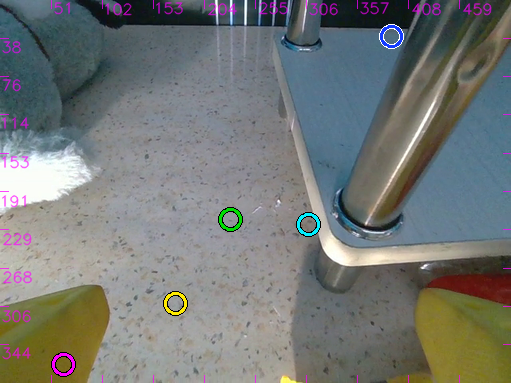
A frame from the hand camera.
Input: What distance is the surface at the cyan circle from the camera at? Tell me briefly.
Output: 8.1 inches.
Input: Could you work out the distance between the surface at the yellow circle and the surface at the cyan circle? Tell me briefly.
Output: It's about 3.8 inches.
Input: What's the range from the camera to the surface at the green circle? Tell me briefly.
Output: About 8.1 inches.
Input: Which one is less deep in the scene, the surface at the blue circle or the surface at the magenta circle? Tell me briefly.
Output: The surface at the magenta circle, by the look of it.
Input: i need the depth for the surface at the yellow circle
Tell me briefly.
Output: Roughly 6.6 inches from the viewpoint.
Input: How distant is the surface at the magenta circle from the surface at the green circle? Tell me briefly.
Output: That's roughly 5.4 inches.
